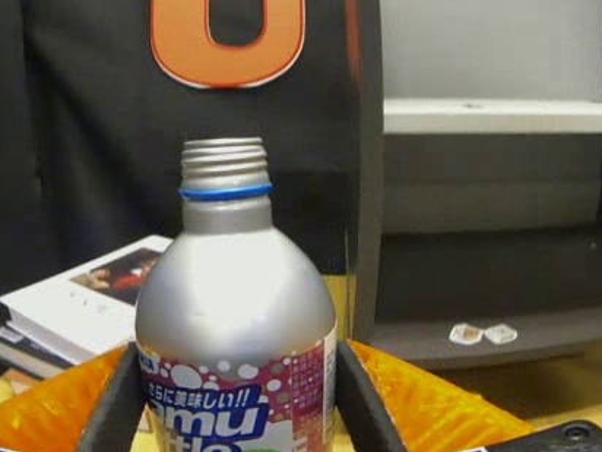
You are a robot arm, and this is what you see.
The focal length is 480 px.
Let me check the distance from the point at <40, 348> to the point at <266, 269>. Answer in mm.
405
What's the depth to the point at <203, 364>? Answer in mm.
109
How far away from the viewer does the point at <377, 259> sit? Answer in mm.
320
